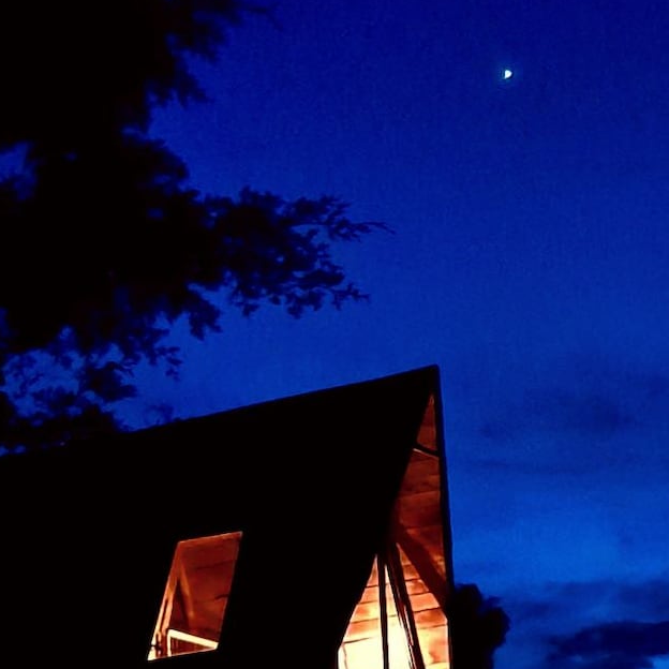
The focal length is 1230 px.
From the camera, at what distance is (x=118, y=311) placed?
1239 centimetres

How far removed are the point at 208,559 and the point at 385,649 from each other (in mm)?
2548

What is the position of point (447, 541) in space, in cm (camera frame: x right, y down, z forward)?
(136, 248, 1488)

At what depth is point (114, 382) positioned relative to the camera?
15.5m

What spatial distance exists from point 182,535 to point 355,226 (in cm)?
418

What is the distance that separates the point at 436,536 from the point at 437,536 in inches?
2.5

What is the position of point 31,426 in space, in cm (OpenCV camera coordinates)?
(-378, 114, 1543)

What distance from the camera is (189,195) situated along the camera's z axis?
12.3 m

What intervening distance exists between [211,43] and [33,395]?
235 inches

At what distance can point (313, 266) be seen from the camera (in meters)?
13.3

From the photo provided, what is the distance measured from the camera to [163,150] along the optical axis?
39.2ft

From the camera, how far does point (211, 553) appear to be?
606 inches

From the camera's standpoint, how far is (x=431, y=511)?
15.8 metres

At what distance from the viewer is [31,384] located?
605 inches

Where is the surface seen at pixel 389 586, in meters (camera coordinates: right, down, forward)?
(0.73, 3.35, 16.53)

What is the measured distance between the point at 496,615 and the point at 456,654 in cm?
2143

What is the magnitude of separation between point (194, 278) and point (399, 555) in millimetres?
5253

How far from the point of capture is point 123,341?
1303 cm
